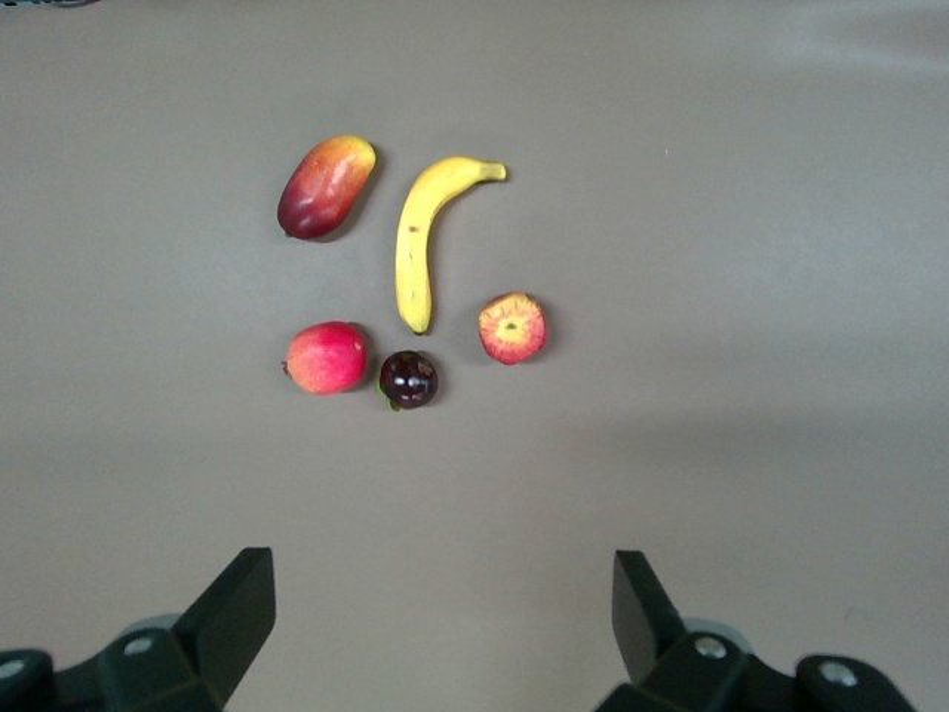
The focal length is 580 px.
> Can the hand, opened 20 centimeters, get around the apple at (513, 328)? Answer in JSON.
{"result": true}
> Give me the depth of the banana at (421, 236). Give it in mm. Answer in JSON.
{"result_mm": 574}
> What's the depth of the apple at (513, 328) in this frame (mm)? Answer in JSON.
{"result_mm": 550}
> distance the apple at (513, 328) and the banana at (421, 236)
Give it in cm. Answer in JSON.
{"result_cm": 13.2}
